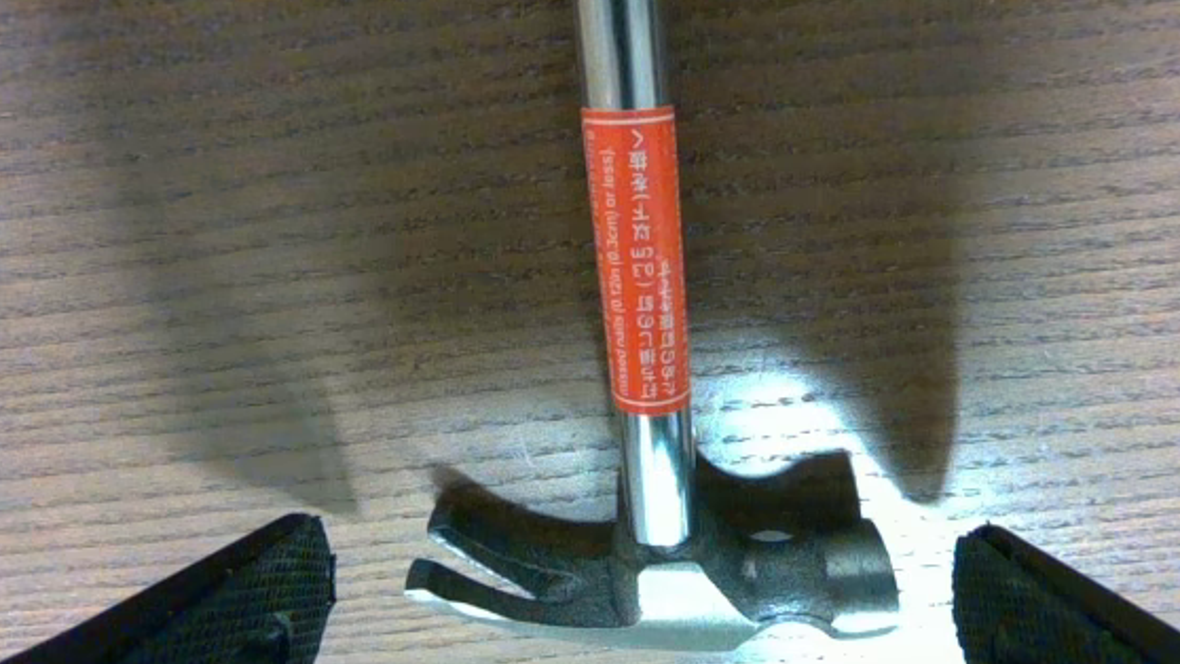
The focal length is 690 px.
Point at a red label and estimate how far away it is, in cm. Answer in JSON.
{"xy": [629, 136], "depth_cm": 7.1}
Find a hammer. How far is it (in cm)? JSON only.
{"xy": [675, 580], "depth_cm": 9.1}
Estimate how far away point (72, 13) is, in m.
0.08
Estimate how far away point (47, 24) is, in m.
0.08
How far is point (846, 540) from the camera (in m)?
0.10
